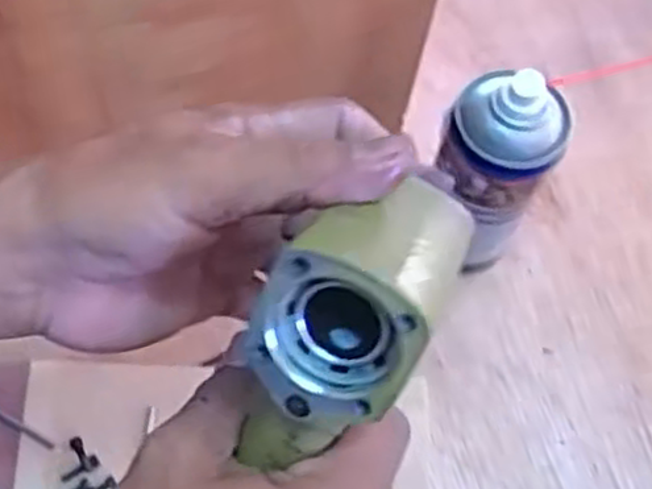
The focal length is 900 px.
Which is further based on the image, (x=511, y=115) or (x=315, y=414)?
(x=511, y=115)

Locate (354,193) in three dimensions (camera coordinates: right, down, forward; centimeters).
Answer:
(0.8, -1.5, 26.3)

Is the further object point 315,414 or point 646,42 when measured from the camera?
point 646,42

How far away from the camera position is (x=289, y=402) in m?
0.255

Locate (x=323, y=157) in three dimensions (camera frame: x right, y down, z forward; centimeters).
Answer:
(-0.1, -2.5, 26.1)

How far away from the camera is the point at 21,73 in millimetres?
420

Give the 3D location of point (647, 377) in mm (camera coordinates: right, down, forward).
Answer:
(202, 85, 597)

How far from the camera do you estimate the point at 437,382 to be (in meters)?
0.582

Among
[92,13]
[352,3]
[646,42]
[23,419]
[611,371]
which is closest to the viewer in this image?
[92,13]

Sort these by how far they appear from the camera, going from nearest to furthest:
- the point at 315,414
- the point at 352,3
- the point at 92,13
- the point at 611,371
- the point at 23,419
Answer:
the point at 315,414 → the point at 92,13 → the point at 352,3 → the point at 23,419 → the point at 611,371

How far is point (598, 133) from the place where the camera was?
66.4cm

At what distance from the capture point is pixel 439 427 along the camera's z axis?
57.2cm

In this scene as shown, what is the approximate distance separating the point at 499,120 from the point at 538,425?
0.203 metres

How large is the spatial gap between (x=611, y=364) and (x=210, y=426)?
382 millimetres

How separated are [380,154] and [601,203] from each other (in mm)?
420

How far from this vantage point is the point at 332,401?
9.81 inches

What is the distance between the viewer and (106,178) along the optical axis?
0.265 metres

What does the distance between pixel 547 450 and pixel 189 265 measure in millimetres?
342

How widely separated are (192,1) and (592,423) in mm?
357

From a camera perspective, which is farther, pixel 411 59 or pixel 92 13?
pixel 411 59

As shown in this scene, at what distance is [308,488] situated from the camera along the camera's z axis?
263 millimetres

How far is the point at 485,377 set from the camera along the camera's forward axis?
1.927 feet

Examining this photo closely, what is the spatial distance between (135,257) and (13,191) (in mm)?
43
